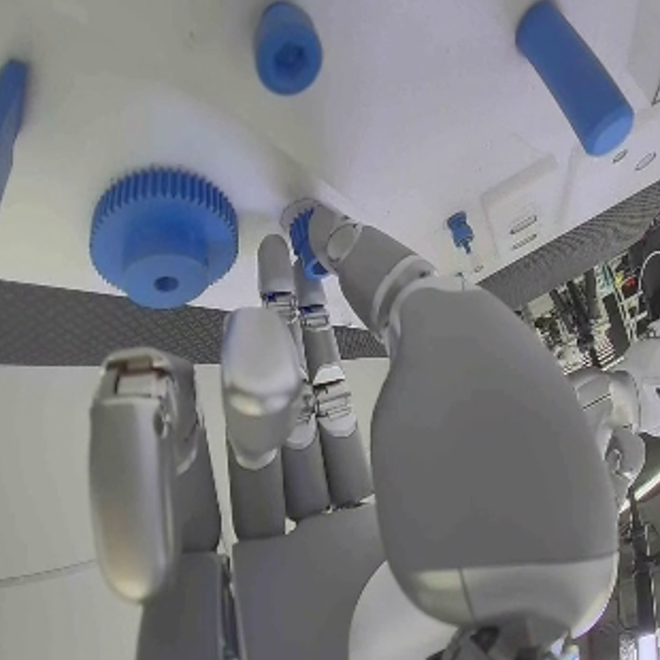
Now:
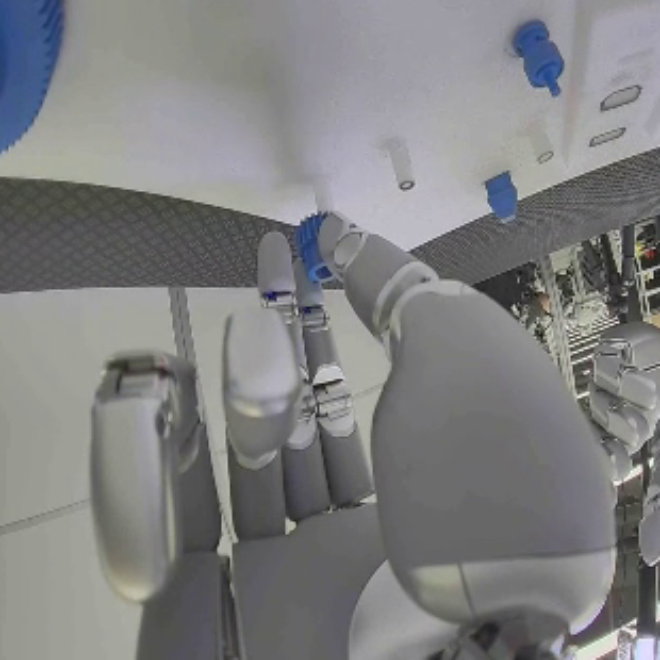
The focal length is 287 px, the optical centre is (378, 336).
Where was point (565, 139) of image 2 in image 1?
[495, 249]
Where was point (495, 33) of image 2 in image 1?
[434, 224]
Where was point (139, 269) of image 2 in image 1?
[207, 356]
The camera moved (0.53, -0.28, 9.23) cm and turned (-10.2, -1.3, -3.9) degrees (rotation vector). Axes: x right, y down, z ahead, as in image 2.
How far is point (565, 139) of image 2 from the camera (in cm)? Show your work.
Same point in image 1: (495, 249)
Lens distortion: too large to triangulate
Depth: about 13.7 cm
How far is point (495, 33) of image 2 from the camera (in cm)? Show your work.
Same point in image 1: (434, 224)
Lens distortion: too large to triangulate
Depth: about 7.3 cm
